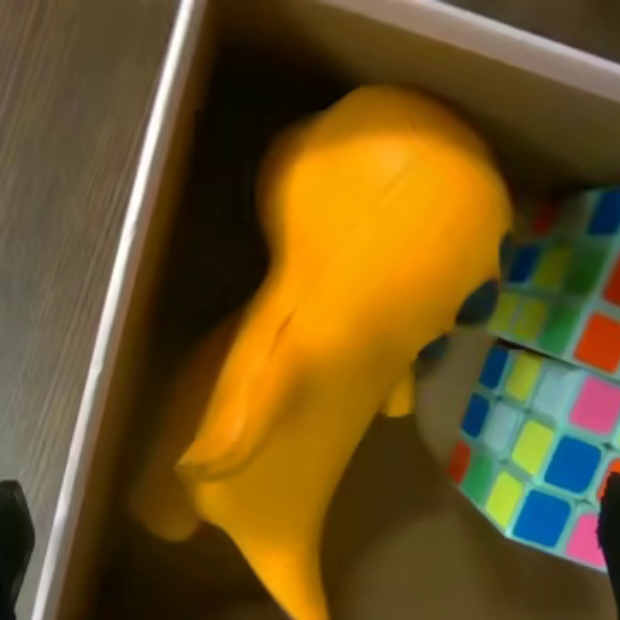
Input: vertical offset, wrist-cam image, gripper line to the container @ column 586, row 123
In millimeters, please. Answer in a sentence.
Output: In the gripper's frame, the container @ column 586, row 123's up/down displacement from the approach line is 56 mm up.
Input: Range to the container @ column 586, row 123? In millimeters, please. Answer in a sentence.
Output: The camera's distance to the container @ column 586, row 123 comes out to 134 mm.
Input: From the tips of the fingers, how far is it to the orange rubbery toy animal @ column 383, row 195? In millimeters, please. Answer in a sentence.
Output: The distance from the fingertips to the orange rubbery toy animal @ column 383, row 195 is 74 mm.
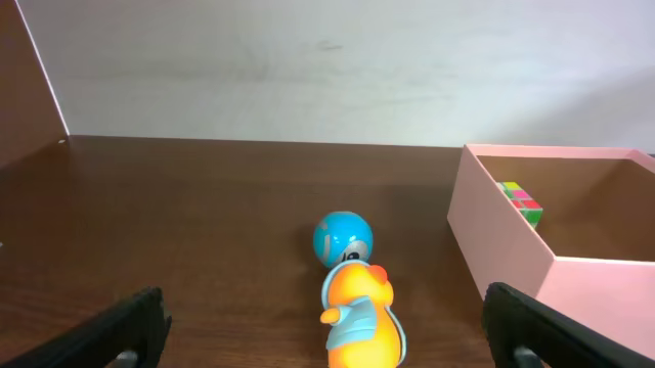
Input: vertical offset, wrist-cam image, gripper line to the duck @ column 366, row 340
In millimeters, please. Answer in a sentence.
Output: In the gripper's frame, the duck @ column 366, row 340's up/down displacement from the approach line is 120 mm down.
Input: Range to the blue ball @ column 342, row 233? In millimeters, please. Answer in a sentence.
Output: The camera's distance to the blue ball @ column 342, row 233 comes out to 314 mm.
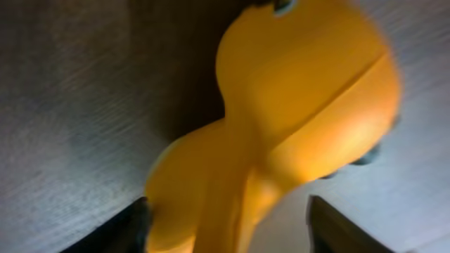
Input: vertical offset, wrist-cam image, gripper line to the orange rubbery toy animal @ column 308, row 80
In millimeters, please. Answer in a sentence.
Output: In the gripper's frame, the orange rubbery toy animal @ column 308, row 80's up/down displacement from the approach line is 55 mm up.
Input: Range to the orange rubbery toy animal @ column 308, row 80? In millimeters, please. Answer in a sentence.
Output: The camera's distance to the orange rubbery toy animal @ column 308, row 80 comes out to 70 mm.
